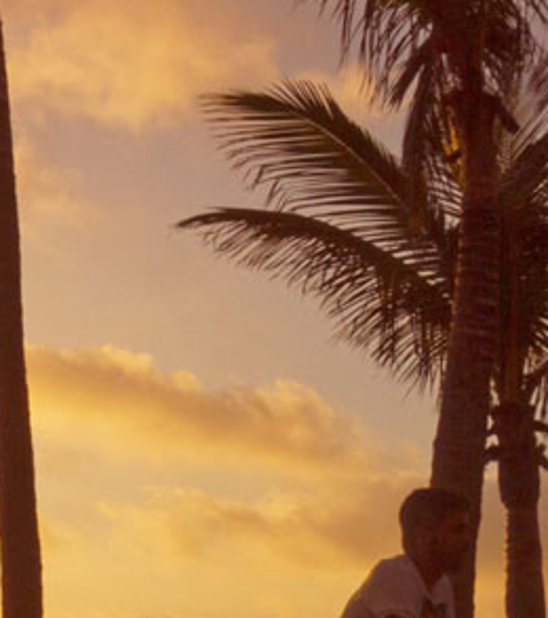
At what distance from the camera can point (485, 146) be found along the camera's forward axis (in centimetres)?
1321

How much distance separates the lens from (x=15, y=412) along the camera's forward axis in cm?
1376

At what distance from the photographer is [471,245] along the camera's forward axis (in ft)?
43.2

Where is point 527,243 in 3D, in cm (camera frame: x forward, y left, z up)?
(1735, -221, 57)

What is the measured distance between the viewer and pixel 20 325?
13.8 metres

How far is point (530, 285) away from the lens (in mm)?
17700

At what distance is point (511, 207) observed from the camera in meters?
16.7

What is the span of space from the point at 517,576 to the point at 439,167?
22.0 ft

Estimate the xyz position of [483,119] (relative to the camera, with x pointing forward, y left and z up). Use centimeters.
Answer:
(1318, -139, 126)

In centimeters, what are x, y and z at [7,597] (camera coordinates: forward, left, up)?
(1371, 186, -202)

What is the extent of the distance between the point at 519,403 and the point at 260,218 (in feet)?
12.6

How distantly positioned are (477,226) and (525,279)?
15.0 feet

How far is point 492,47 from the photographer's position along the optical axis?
43.2ft

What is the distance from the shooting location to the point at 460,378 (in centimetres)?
1287

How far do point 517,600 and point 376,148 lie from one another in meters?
5.97

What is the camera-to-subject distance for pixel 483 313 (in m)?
13.1
